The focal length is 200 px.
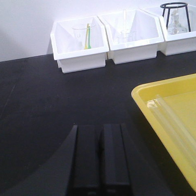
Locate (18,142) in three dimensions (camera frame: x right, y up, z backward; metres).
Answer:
(-0.143, -0.080, -0.373)

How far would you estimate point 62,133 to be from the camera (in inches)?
14.88

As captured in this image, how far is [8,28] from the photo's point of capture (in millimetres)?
706

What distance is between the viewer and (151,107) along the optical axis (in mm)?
405

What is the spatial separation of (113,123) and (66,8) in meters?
0.51

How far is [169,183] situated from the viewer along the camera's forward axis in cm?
26.5

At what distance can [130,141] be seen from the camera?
0.10 metres

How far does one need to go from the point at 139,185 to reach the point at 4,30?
2.537ft

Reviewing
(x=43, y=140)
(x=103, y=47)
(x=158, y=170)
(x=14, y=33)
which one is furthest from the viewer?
(x=14, y=33)

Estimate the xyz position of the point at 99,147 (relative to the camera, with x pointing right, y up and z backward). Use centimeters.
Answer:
(0.1, -2.3, -9.6)

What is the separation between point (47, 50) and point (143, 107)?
20.79 inches

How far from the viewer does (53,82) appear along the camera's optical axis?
559 mm

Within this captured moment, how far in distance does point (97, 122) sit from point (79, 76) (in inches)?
8.59

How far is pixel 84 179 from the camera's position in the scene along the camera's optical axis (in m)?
0.08

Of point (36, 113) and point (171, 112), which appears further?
point (36, 113)

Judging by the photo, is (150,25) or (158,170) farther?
(150,25)

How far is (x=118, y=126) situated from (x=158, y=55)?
0.57 metres

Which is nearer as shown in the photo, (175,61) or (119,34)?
(175,61)

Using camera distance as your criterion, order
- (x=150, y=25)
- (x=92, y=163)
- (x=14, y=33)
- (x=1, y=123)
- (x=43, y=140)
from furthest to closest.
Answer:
(x=14, y=33), (x=150, y=25), (x=1, y=123), (x=43, y=140), (x=92, y=163)

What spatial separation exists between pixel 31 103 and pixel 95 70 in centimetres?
21.0

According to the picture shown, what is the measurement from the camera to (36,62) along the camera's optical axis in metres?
0.71

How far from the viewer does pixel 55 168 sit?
0.08m

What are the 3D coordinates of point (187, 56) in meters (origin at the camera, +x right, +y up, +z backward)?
(0.265, 0.123, -0.598)
